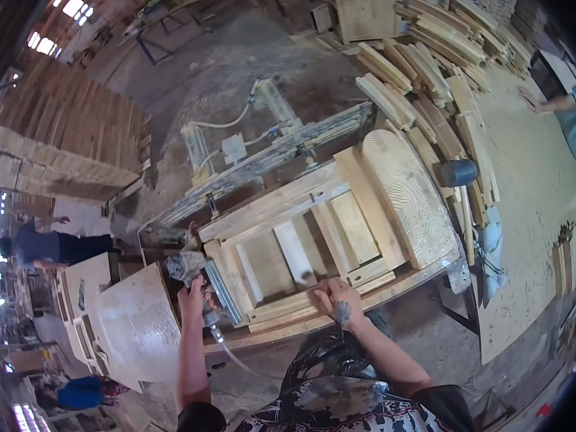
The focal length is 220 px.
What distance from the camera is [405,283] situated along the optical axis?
1.635 ft

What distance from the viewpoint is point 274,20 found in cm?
177.3

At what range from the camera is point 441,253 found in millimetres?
479

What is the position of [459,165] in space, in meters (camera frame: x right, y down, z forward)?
(0.434, -0.125, 0.422)

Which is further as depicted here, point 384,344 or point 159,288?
point 159,288

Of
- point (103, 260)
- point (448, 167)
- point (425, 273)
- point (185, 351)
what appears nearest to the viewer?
point (185, 351)

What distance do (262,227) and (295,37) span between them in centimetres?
206.7

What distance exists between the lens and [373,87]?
1.874 ft

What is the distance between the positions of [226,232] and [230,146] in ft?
0.93

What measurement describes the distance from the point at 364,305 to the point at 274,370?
1.28 meters

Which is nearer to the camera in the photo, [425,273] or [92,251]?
[425,273]

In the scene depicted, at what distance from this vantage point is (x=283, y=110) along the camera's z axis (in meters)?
0.70

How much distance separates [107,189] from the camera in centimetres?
168.5

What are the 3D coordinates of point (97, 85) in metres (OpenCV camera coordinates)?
(-1.800, -1.280, 1.244)

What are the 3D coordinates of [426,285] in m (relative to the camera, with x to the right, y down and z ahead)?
(0.848, 0.415, 1.104)

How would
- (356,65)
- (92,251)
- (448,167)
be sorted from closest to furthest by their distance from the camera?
(448,167)
(356,65)
(92,251)

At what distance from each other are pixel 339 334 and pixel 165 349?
608 millimetres

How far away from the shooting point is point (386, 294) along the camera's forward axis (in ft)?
1.67

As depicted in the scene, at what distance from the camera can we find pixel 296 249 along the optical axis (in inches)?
26.16

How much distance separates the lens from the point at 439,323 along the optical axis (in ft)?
3.54

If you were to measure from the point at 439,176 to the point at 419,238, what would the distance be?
18.0 centimetres

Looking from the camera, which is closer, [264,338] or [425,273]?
[425,273]

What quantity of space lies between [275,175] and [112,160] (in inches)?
56.69
